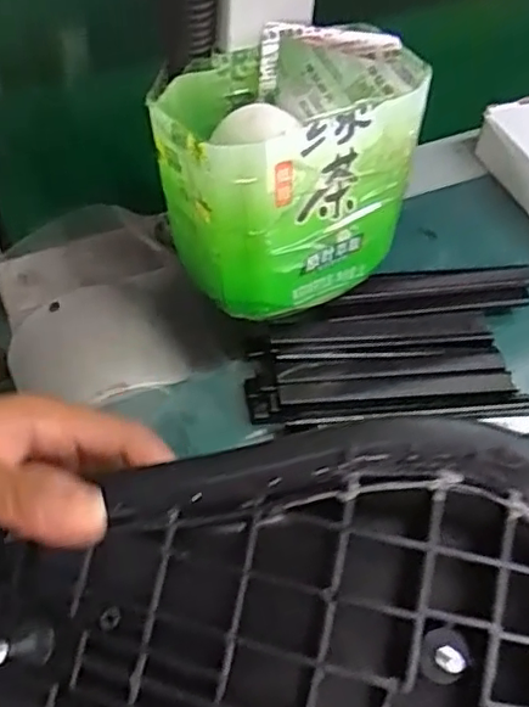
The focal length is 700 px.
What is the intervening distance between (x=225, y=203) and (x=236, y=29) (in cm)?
8.1

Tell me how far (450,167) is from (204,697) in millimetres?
364

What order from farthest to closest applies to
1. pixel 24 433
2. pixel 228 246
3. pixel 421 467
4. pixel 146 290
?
pixel 146 290 > pixel 228 246 > pixel 24 433 > pixel 421 467

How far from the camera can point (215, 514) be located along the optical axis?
0.742 ft

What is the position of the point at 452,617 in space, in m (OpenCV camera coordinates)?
(0.055, 0.077, 0.210)

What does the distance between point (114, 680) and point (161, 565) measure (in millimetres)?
38

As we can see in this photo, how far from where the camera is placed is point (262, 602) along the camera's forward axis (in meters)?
0.216

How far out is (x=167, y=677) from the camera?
0.713 ft

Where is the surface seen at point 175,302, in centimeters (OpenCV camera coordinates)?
(-5.2, -3.0, 40.9)

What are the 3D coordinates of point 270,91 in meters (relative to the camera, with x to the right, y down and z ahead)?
(0.003, -0.117, 0.314)

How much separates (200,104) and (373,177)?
87mm

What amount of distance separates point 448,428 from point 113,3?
93.2 cm

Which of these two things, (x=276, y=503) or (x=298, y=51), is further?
(x=298, y=51)

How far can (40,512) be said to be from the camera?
214 millimetres

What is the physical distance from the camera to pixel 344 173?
0.942ft

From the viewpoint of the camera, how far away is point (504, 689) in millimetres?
210

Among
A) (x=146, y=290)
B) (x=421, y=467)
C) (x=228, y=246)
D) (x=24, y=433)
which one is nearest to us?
(x=421, y=467)

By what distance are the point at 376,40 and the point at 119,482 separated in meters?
0.208

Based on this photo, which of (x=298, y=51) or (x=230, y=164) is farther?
(x=298, y=51)

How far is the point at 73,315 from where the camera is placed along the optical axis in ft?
1.268

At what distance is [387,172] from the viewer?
297mm

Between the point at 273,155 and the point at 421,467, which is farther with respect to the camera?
the point at 273,155

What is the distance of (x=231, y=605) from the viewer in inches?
8.62
